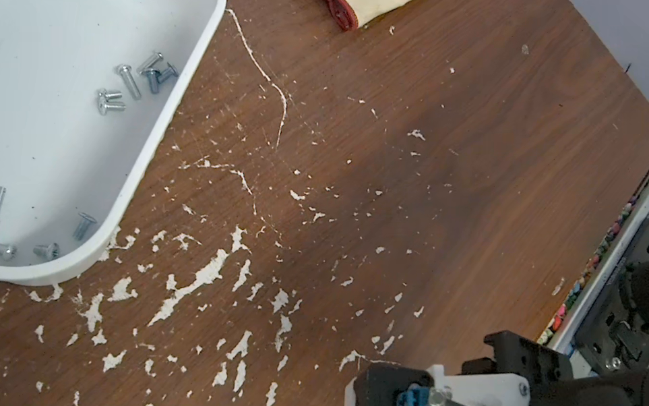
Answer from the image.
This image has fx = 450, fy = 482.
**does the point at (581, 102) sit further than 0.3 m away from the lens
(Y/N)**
Y

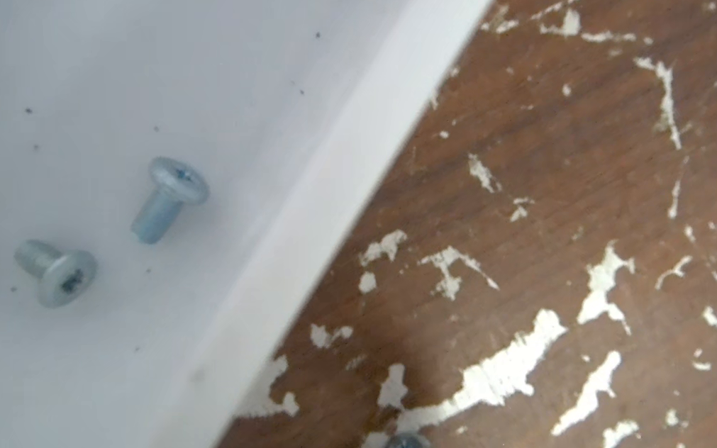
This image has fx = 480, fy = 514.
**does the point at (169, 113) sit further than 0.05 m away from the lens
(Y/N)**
Y

